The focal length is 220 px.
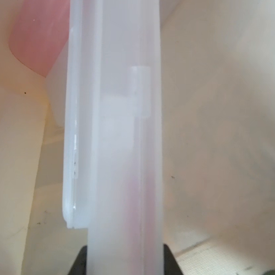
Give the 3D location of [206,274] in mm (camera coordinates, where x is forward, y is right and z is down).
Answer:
(166, 48, 91)

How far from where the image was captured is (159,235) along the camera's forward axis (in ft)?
0.279

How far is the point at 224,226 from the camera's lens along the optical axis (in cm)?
16.0

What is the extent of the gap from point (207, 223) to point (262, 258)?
37 millimetres

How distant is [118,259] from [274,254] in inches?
4.37

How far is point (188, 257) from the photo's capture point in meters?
0.176

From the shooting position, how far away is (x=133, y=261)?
0.080 m

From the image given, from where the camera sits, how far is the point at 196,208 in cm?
17.4

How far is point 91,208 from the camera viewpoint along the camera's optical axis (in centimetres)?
8.3

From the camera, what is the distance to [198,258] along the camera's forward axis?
0.171m

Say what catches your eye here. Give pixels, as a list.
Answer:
- cloudy plastic pencil case (116, 142)

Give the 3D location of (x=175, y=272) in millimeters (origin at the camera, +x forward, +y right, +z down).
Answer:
(79, 13, 43)

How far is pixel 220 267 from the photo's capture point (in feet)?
0.525
